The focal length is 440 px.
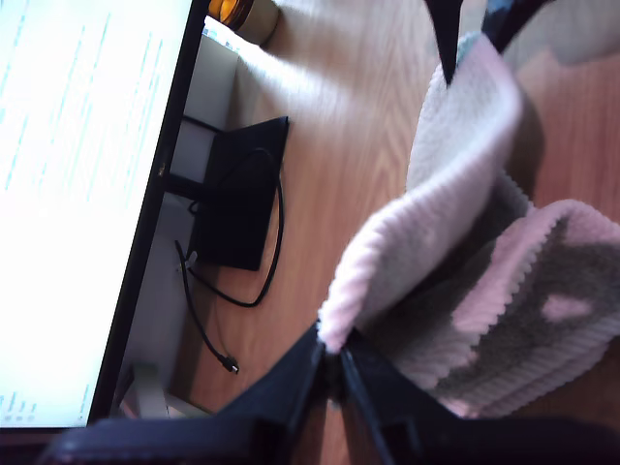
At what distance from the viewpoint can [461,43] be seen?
271 millimetres

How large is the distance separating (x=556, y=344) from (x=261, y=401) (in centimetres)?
19.7

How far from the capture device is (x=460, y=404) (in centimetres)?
24.6

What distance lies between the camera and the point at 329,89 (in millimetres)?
454

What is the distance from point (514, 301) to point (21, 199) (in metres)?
0.393

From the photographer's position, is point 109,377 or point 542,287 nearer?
point 542,287

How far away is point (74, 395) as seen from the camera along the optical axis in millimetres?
407

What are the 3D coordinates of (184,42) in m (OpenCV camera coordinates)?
(-0.138, -0.205, 0.461)

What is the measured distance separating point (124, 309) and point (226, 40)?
418mm

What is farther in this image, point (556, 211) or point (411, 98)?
point (411, 98)

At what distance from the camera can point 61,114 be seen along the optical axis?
394 millimetres

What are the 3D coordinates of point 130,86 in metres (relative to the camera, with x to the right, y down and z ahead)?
(-0.181, -0.147, 0.429)

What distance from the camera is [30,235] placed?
1.257 feet

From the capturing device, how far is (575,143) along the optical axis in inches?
10.11

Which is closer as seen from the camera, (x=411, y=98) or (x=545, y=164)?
(x=545, y=164)

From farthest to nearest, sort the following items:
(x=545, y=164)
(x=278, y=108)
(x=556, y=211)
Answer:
(x=278, y=108), (x=545, y=164), (x=556, y=211)

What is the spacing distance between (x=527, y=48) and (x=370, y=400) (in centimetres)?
29.2

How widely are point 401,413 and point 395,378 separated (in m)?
0.014

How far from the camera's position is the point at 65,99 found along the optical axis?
1.297ft

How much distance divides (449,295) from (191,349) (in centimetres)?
39.3

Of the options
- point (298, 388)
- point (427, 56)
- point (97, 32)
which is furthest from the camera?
point (97, 32)

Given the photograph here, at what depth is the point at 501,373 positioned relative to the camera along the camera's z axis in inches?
9.46

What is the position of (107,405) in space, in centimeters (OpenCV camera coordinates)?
(-20.2, 16.1, 42.4)
